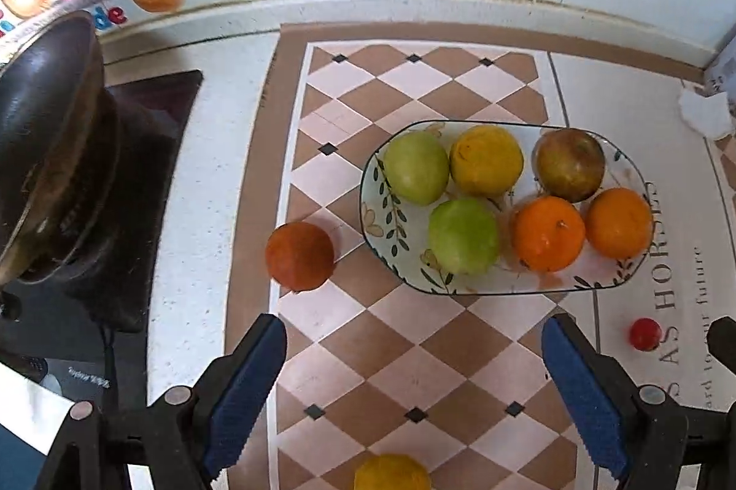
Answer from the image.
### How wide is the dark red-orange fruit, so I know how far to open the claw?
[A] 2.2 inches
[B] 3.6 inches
[A] 2.2 inches

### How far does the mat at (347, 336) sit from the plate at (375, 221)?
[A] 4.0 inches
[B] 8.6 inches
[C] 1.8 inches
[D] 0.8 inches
[A] 4.0 inches

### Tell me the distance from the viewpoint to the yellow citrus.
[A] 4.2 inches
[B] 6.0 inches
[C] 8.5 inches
[C] 8.5 inches

